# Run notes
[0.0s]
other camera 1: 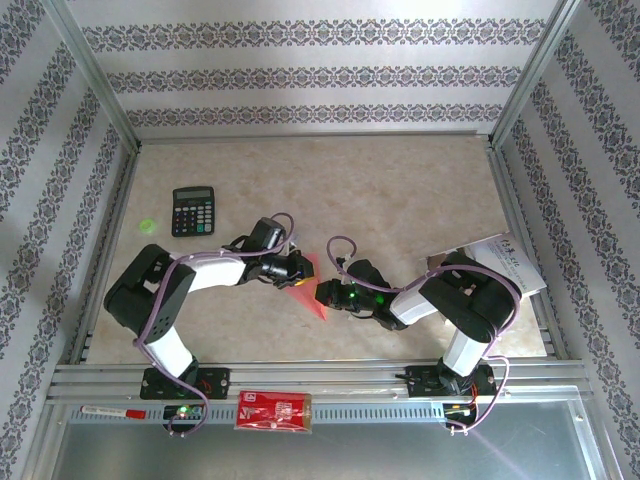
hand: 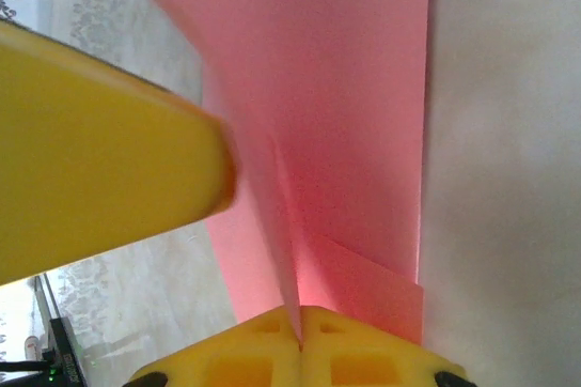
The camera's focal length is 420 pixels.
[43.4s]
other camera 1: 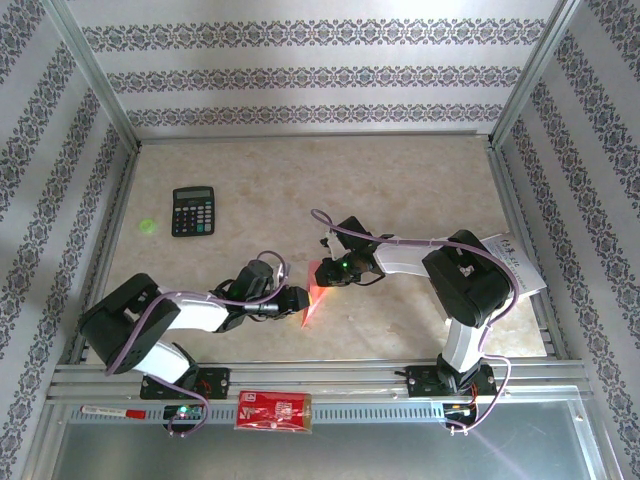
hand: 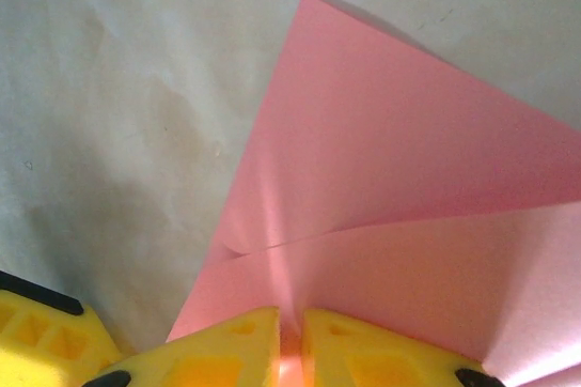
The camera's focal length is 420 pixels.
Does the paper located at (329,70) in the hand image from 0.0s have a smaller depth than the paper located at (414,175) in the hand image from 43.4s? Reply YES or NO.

NO

